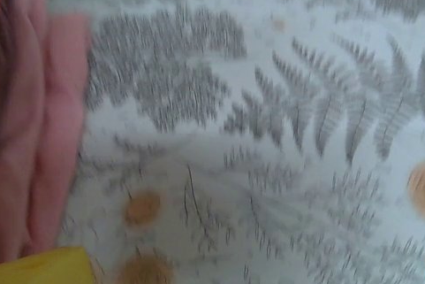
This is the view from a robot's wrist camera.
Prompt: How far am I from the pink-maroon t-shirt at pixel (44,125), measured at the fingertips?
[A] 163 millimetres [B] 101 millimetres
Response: A

